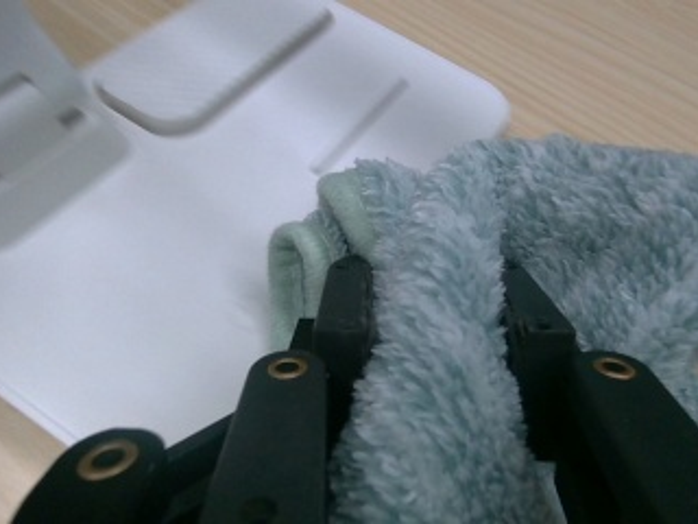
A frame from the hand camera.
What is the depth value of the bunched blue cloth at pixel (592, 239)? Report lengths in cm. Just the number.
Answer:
10.5
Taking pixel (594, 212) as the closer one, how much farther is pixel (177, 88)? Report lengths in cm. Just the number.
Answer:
5.1
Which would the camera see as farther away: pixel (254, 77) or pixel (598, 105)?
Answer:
pixel (598, 105)
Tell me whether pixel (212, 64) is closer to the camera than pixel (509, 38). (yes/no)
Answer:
Yes.
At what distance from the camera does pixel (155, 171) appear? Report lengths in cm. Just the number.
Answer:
13.9
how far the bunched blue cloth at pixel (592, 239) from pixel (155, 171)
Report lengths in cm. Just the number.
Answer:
11.8
